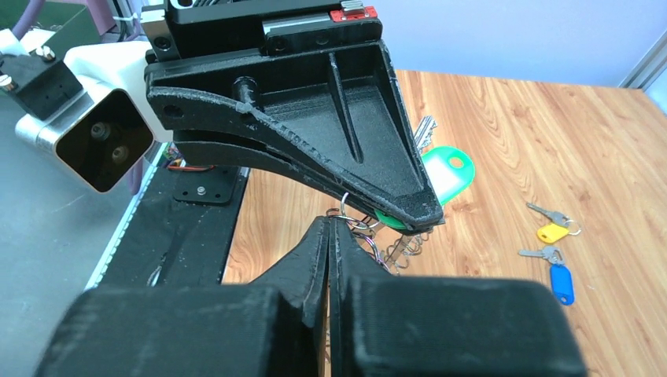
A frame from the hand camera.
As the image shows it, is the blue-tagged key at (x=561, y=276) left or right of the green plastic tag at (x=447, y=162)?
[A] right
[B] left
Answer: A
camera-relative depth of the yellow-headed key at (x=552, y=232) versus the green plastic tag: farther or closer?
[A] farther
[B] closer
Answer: A
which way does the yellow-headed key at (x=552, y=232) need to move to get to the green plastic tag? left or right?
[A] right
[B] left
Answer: B
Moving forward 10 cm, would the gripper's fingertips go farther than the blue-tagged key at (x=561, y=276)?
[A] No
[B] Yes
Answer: B
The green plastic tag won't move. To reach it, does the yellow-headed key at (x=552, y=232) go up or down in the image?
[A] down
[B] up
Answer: B
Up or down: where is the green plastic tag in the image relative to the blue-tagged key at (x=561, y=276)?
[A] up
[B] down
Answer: A
